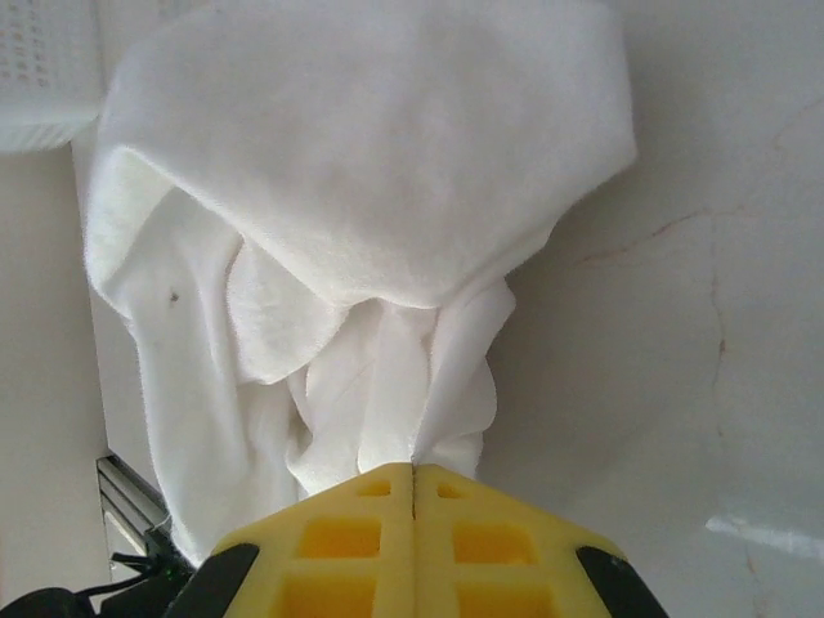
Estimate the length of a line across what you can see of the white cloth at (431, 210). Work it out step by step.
Actual span ≈ 14.4 cm
Opposite edges: (118, 312), (634, 145)
Span in pixels = sqrt((634 - 118)^2 + (312 - 145)^2) = 542 px
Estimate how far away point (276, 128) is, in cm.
10.9
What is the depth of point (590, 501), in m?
0.158
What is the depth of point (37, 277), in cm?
60.5
